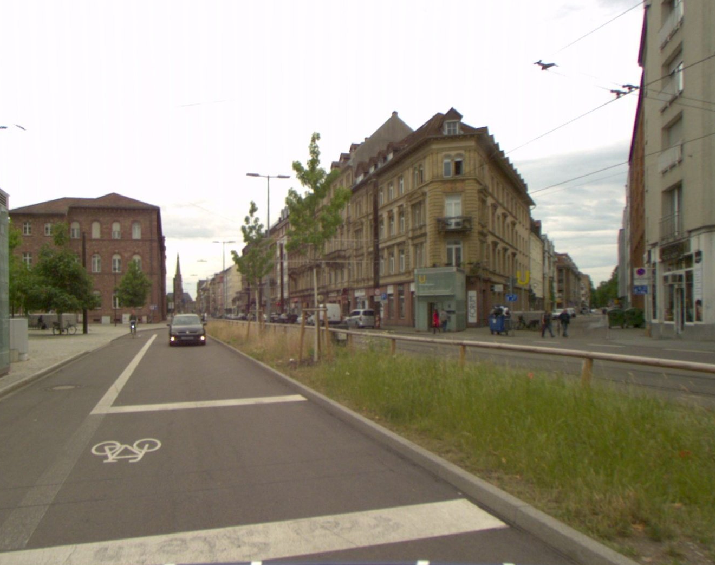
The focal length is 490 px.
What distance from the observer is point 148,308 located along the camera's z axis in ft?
216

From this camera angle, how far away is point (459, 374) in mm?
8106

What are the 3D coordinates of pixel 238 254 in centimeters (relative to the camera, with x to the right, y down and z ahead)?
(-527, -120, 2070)

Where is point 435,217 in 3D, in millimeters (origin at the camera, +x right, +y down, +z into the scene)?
(5695, -5134, 42525)

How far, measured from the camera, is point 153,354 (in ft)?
58.4

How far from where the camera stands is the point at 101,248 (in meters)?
64.1

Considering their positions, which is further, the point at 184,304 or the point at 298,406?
the point at 184,304

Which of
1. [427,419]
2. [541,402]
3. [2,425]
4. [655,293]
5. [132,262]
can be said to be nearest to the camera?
[541,402]

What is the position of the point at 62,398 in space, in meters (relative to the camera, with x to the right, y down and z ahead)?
(-5.89, 2.30, 8.74)

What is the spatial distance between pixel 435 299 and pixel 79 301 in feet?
80.9

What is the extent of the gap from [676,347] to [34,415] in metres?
22.5

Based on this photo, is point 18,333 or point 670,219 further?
point 670,219

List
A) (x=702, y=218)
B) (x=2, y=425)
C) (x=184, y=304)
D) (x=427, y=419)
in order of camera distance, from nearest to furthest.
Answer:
(x=427, y=419) → (x=2, y=425) → (x=702, y=218) → (x=184, y=304)

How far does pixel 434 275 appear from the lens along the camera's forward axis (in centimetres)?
3659

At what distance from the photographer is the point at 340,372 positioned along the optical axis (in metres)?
9.88

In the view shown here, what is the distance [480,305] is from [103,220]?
51.5m

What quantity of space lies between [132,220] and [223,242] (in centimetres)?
2587

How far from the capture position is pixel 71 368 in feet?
43.9

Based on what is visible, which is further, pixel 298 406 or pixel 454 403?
pixel 298 406

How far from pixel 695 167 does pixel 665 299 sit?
6.70 m

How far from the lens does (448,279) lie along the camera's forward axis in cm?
3617

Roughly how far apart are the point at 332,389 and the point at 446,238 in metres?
34.8

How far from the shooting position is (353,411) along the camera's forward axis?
723cm
